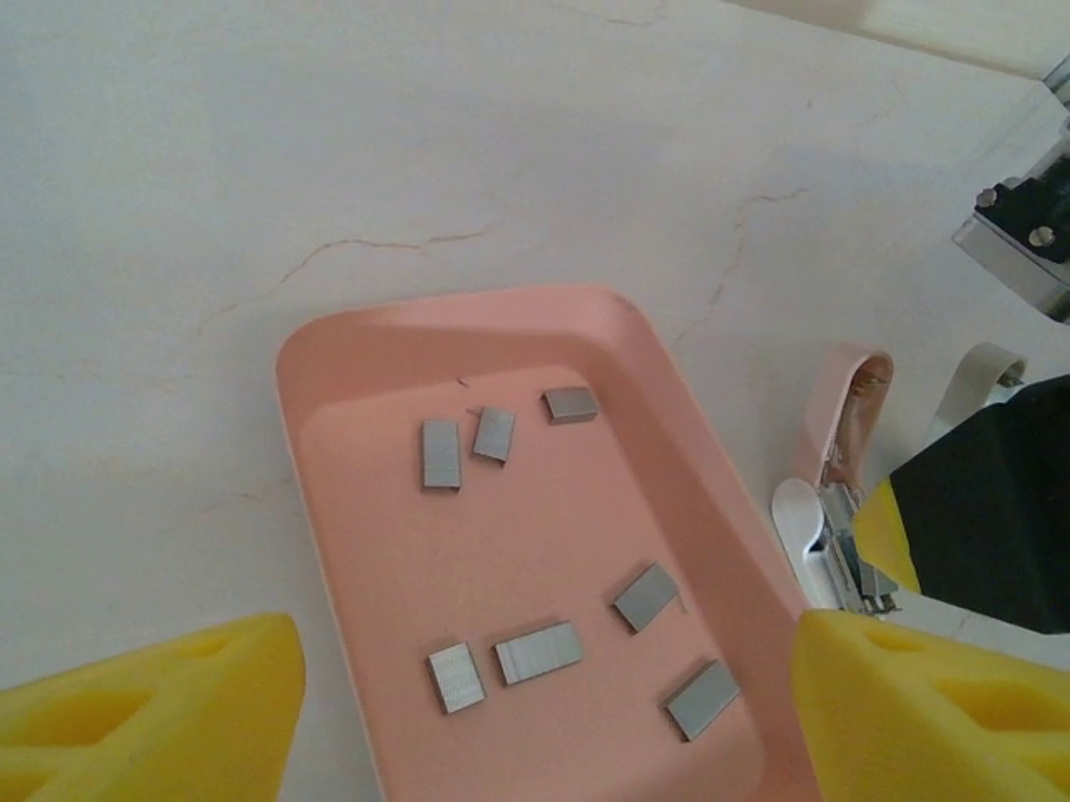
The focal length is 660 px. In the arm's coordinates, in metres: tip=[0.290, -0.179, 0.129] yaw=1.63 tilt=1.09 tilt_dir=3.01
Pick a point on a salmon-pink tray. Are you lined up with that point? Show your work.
Salmon-pink tray: pixel (452, 311)
Where the gripper would land if it went straight down: (410, 746)
Error right in the picture ≈ -0.007 m (as if seen from straight overhead; perspective puts the point's pixel right of the landing spot)
Error up in the picture ≈ 0.126 m
Picture right, in the arm's axes = (cos(yaw), sin(yaw)) = (cos(1.63), sin(1.63)) = (-0.059, 0.998)
Picture up, in the arm's axes = (-sin(yaw), cos(yaw)) = (-0.998, -0.059)
Move = error right × picture right + error up × picture up = -0.007 × (-0.059, 0.998) + 0.126 × (-0.998, -0.059) = (-0.125, -0.014) m
Goal = tip + move = (0.290, -0.179) + (-0.125, -0.014) = (0.165, -0.193) m
Distance to move = √((-0.125)² + (-0.014)²) = 0.126 m
Lined up (within 0.02 m)? 0.126 ≥ 0.02, so no
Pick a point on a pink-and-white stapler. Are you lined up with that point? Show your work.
Pink-and-white stapler: pixel (841, 418)
Where the gripper would land if it went straight down: (410, 746)
Error right in the picture ≈ 0.138 m
Error up in the picture ≈ 0.106 m
Picture right, in the arm's axes = (cos(yaw), sin(yaw)) = (cos(1.63), sin(1.63)) = (-0.059, 0.998)
Picture up, in the arm's axes = (-sin(yaw), cos(yaw)) = (-0.998, -0.059)
Move = error right × picture right + error up × picture up = 0.138 × (-0.059, 0.998) + 0.106 × (-0.998, -0.059) = (-0.114, 0.131) m
Goal = tip + move = (0.290, -0.179) + (-0.114, 0.131) = (0.176, -0.048) m
Distance to move = √((-0.114)² + 0.131²) = 0.174 m
Lined up (within 0.02 m)? 0.174 ≥ 0.02, so no
